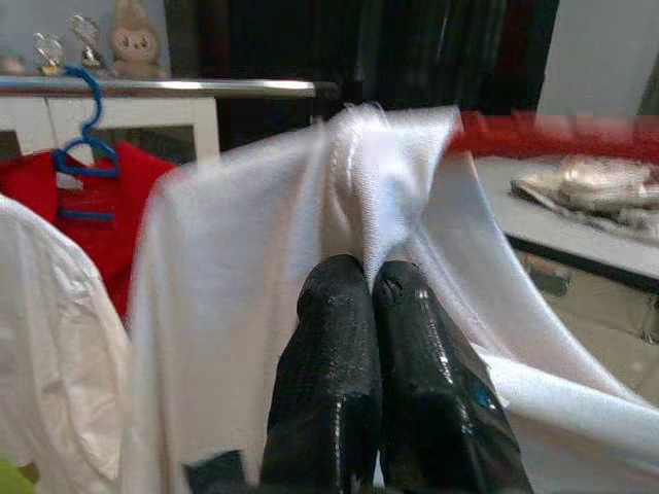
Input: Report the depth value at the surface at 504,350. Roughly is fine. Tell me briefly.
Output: Roughly 108 millimetres from the viewpoint.
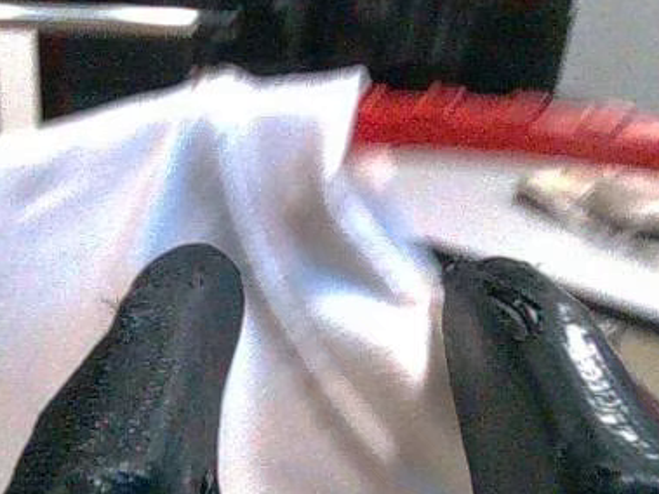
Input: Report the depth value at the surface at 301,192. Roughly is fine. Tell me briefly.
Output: Roughly 103 millimetres from the viewpoint.
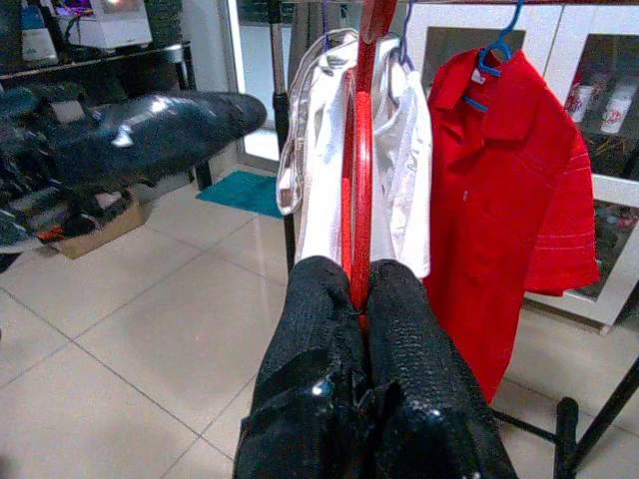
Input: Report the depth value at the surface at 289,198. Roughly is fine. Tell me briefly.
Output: Roughly 785 millimetres from the viewpoint.
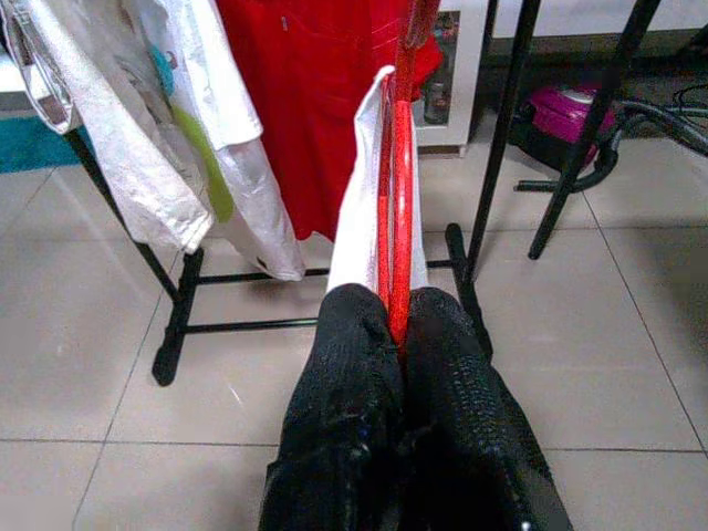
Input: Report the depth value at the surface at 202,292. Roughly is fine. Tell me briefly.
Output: Roughly 1057 millimetres from the viewpoint.
